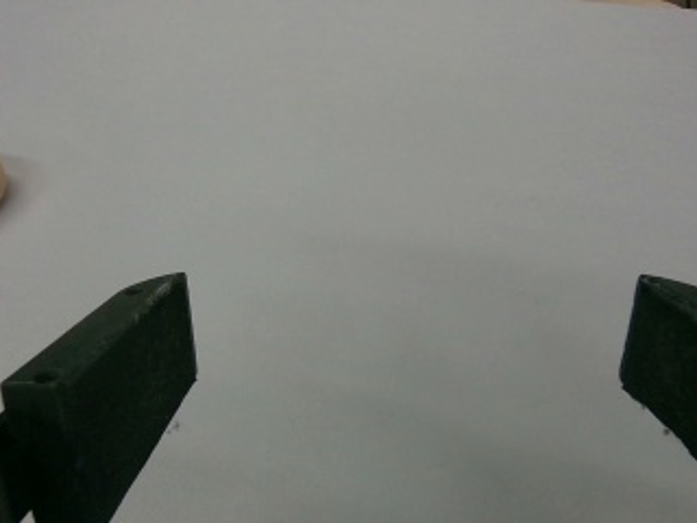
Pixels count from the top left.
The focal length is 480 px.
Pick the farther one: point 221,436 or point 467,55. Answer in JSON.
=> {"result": "point 467,55"}
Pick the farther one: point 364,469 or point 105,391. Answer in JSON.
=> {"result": "point 364,469"}
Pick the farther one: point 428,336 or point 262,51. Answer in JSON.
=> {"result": "point 262,51"}
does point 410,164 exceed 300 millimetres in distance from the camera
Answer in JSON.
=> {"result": false}
